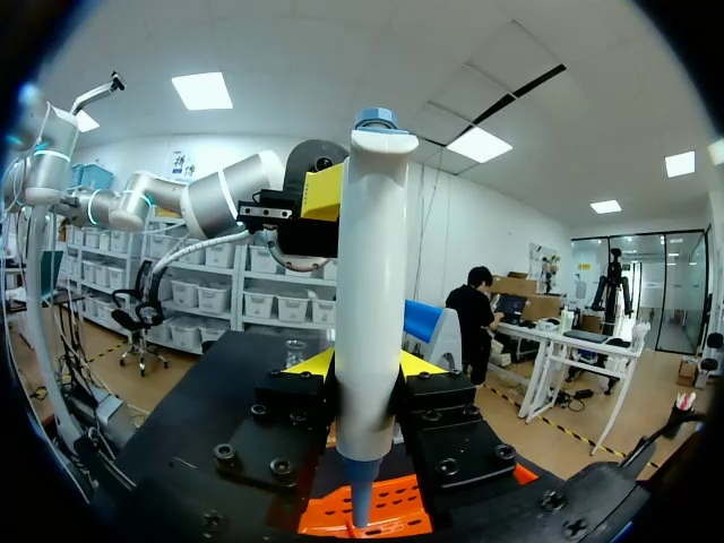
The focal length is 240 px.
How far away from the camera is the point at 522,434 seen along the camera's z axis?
111.9 cm

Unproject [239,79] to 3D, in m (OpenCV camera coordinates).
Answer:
(-1.156, -1.669, 1.440)

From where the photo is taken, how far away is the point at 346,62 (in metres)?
1.36

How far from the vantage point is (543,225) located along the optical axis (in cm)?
386.5

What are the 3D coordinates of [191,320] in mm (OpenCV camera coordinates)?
(-1815, 588, 1938)

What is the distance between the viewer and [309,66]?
139.2 centimetres

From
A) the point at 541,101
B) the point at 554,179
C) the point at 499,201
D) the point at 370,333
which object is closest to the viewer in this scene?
the point at 370,333

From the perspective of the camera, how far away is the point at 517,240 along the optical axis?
3.60 meters

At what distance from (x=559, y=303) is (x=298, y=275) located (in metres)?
3.69

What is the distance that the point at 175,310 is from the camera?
1.99 metres

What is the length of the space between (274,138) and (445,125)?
200.2cm

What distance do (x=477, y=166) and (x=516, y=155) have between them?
2.053 feet

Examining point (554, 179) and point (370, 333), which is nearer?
point (370, 333)

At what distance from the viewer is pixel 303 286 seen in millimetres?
2455

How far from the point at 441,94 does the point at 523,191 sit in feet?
8.39

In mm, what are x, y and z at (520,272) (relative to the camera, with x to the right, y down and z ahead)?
(2736, 143, 3609)

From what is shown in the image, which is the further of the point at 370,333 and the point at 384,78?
the point at 384,78

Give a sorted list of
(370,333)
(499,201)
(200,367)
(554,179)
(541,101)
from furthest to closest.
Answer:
(499,201) → (554,179) → (541,101) → (200,367) → (370,333)

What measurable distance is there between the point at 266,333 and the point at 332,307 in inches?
30.54

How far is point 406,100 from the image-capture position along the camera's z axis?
178.3 cm

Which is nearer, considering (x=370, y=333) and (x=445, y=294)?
(x=370, y=333)

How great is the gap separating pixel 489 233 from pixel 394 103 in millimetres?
2487

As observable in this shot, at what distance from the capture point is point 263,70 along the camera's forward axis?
1.38 metres
